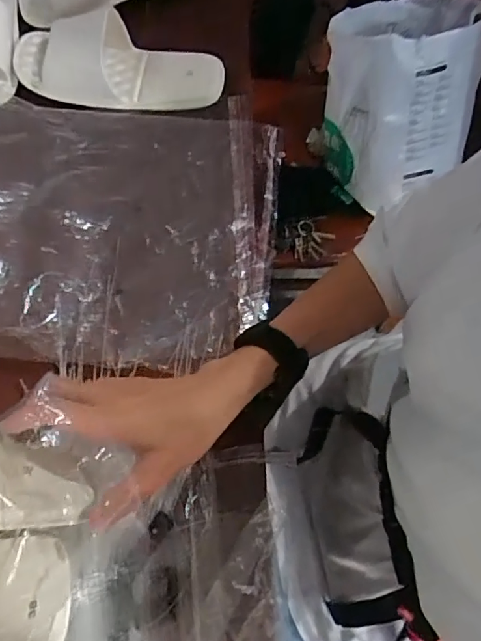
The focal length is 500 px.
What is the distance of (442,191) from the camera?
38.3cm

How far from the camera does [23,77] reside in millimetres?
555

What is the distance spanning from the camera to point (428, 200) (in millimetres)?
392

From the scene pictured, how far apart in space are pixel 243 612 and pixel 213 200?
1.222ft

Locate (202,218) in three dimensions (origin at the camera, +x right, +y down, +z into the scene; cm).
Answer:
(-3.9, -10.4, 50.7)

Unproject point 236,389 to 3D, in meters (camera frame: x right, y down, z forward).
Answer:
(-0.003, 0.049, 0.354)

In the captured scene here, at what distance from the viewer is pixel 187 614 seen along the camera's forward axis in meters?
0.378

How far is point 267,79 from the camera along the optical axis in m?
1.036

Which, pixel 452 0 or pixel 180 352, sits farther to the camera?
pixel 452 0

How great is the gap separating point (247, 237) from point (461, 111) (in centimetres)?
51.5

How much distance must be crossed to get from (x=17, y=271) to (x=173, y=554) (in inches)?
11.28

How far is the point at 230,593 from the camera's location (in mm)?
371

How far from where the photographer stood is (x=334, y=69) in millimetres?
785

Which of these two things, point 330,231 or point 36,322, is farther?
point 330,231

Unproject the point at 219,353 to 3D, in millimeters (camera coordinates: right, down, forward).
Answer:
(-19, 29, 446)

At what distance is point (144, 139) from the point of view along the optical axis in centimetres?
53.6

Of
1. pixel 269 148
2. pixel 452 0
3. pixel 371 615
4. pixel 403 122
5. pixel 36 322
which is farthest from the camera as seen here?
pixel 452 0

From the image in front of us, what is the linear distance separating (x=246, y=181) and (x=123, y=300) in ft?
0.600

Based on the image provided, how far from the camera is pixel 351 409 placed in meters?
0.537

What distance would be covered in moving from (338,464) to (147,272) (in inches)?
11.32

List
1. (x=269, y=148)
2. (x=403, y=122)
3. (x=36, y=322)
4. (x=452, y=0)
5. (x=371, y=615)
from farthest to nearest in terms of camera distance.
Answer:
(x=452, y=0) → (x=403, y=122) → (x=269, y=148) → (x=371, y=615) → (x=36, y=322)

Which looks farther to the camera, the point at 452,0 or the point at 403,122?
the point at 452,0
